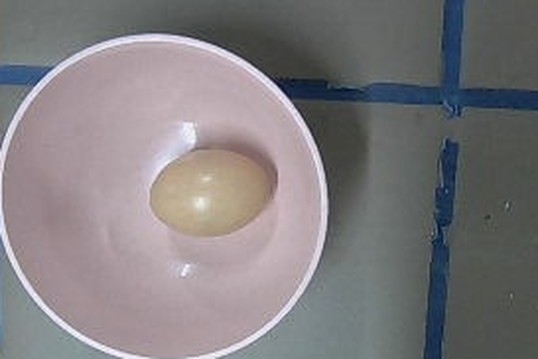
What's the depth of the egg in this frame?
Approx. 0.437 m

teleop here, will the egg fit between the pads at 0.1 m open? Yes or no?
Yes

